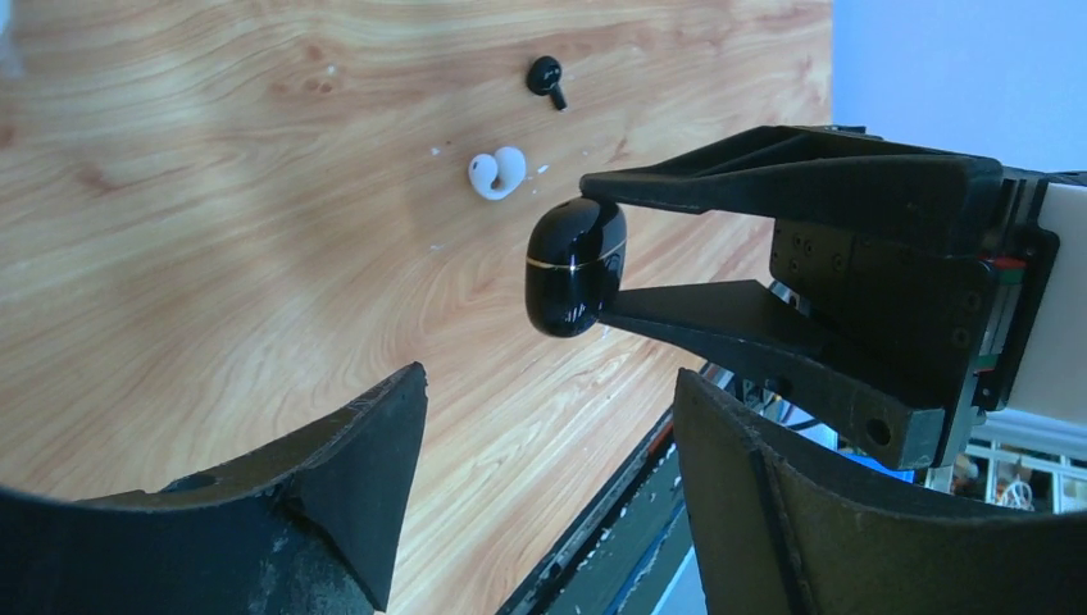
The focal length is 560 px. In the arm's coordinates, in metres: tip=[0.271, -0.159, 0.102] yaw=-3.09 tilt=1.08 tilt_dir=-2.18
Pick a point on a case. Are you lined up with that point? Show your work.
Case: at (574, 265)
Going straight down, the gripper lands at: (354, 335)
Offset right in the image ≈ 0.026 m
Offset up in the image ≈ 0.030 m
Image right, in the arm's axes = (cos(yaw), sin(yaw)) = (cos(-3.09), sin(-3.09)) = (-0.999, -0.052)
Image up, in the arm's axes = (-sin(yaw), cos(yaw)) = (0.052, -0.999)
Move = offset right × image right + offset up × image up = 0.026 × (-0.999, -0.052) + 0.030 × (0.052, -0.999) = (-0.024, -0.031) m
Goal = tip + move = (0.271, -0.159) + (-0.024, -0.031) = (0.247, -0.190) m
Distance to move = √((-0.024)² + (-0.031)²) = 0.039 m
Lined up (within 0.02 m)? 0.039 ≥ 0.02, so no
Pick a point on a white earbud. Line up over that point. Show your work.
White earbud: at (496, 171)
Going straight down, the gripper lands at: (354, 335)
Offset right in the image ≈ 0.065 m
Offset up in the image ≈ 0.068 m
Image right, in the arm's axes = (cos(yaw), sin(yaw)) = (cos(-3.09), sin(-3.09)) = (-0.999, -0.052)
Image up, in the arm's axes = (-sin(yaw), cos(yaw)) = (0.052, -0.999)
Move = offset right × image right + offset up × image up = 0.065 × (-0.999, -0.052) + 0.068 × (0.052, -0.999) = (-0.061, -0.071) m
Goal = tip + move = (0.271, -0.159) + (-0.061, -0.071) = (0.210, -0.230) m
Distance to move = √((-0.061)² + (-0.071)²) = 0.094 m
Lined up before moving (within 0.02 m)? 0.094 ≥ 0.02, so no
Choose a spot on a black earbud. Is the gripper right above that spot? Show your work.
Black earbud: at (545, 74)
Going straight down, the gripper lands at: (354, 335)
Offset right in the image ≈ 0.097 m
Offset up in the image ≈ 0.117 m
Image right, in the arm's axes = (cos(yaw), sin(yaw)) = (cos(-3.09), sin(-3.09)) = (-0.999, -0.052)
Image up, in the arm's axes = (-sin(yaw), cos(yaw)) = (0.052, -0.999)
Move = offset right × image right + offset up × image up = 0.097 × (-0.999, -0.052) + 0.117 × (0.052, -0.999) = (-0.091, -0.122) m
Goal = tip + move = (0.271, -0.159) + (-0.091, -0.122) = (0.180, -0.281) m
Distance to move = √((-0.091)² + (-0.122)²) = 0.152 m
Lined up (within 0.02 m)? 0.152 ≥ 0.02, so no
